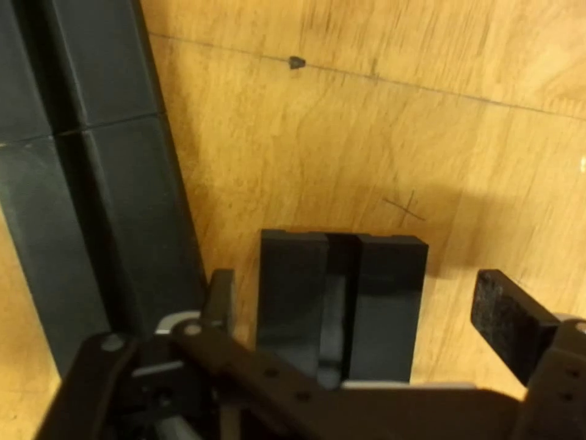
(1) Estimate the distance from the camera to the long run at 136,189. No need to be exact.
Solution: Approx. 0.16 metres.
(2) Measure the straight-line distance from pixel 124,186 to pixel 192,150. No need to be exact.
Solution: Approx. 0.03 metres.
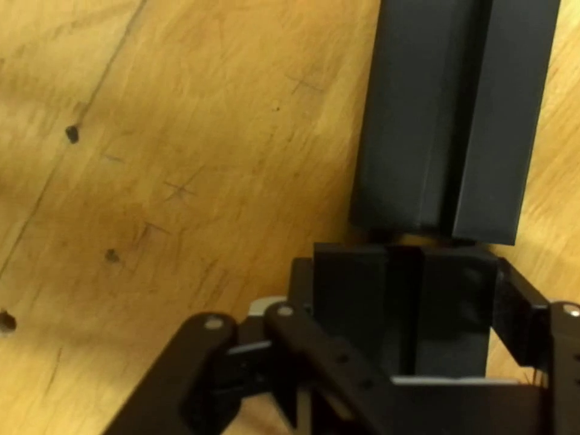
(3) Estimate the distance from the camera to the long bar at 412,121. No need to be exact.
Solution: Approx. 0.17 metres.
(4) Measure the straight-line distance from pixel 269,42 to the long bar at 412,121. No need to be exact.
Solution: Approx. 0.06 metres.
